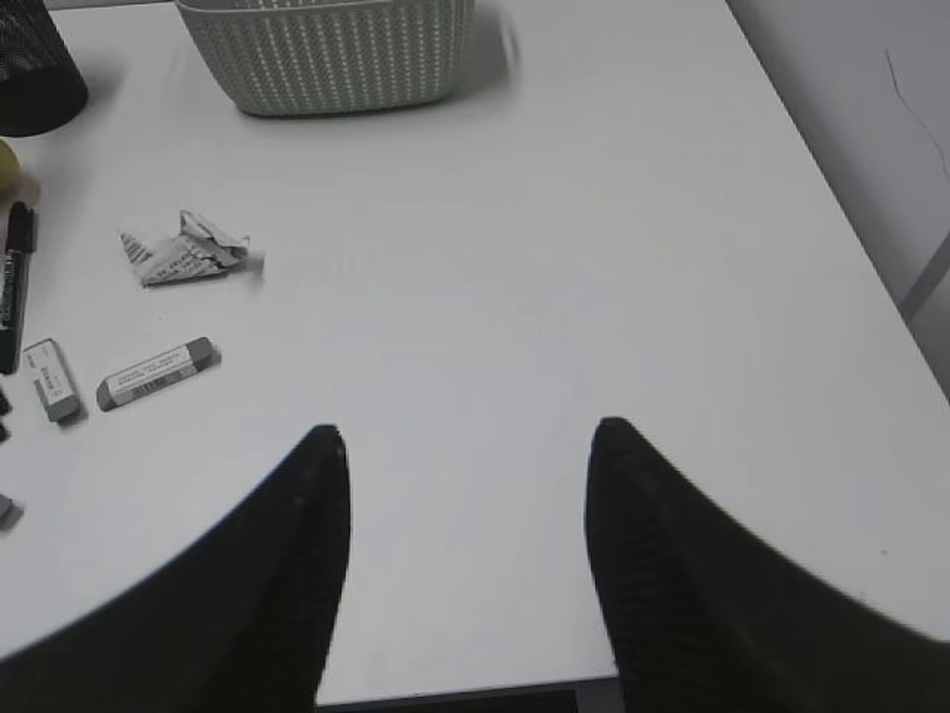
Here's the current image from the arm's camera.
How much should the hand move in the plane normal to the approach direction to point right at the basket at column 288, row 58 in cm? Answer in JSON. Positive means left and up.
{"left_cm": 11.4, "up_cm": 3.5}
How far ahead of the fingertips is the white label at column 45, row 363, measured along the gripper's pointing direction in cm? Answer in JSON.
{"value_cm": 25.8}
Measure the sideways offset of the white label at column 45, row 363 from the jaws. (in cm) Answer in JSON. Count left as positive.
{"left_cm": 22.4}
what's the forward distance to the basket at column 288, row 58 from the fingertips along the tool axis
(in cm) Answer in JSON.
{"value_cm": 42.4}
